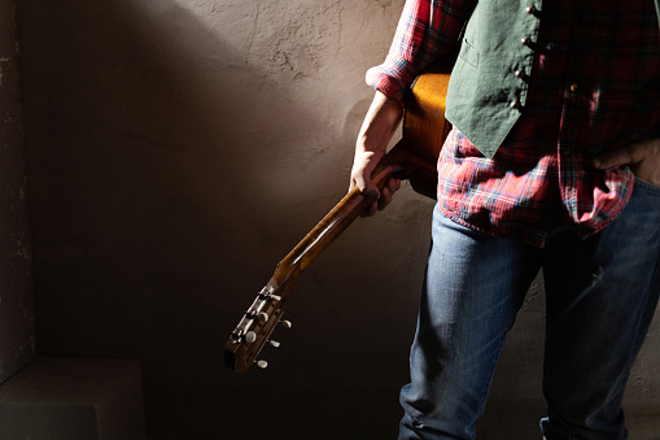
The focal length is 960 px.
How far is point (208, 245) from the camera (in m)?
2.418
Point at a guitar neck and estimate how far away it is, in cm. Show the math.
Pixel: (353, 209)
Endpoints: (274, 277), (415, 156)
Size in the image = sqrt((415 - 274)**2 + (277 - 156)**2) = 186 px
Physical size ~ 35.9 cm
Distance from the camera = focal length * physical size / size in the image = 960 * 35.9 / 186 = 185.3 cm
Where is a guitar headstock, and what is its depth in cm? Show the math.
Pixel: (257, 327)
Endpoints: (232, 369), (288, 282)
Size in the image = sqrt((288 - 232)**2 + (369 - 282)**2) = 103 px
Physical size ~ 17.4 cm
Distance from the camera = focal length * physical size / size in the image = 960 * 17.4 / 103 = 162.2 cm
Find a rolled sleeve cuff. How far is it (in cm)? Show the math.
Pixel: (392, 79)
Endpoints: (367, 72), (410, 85)
Size in the image = sqrt((410 - 367)**2 + (85 - 72)**2) = 45 px
Physical size ~ 8.5 cm
Distance from the camera = focal length * physical size / size in the image = 960 * 8.5 / 45 = 181.3 cm
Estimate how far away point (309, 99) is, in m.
2.297
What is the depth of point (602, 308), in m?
1.655
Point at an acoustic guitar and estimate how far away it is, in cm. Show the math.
Pixel: (346, 210)
Endpoints: (227, 364), (453, 60)
Size in the image = sqrt((453 - 227)**2 + (364 - 60)**2) = 379 px
Physical size ~ 71.5 cm
Distance from the camera = focal length * physical size / size in the image = 960 * 71.5 / 379 = 181.1 cm
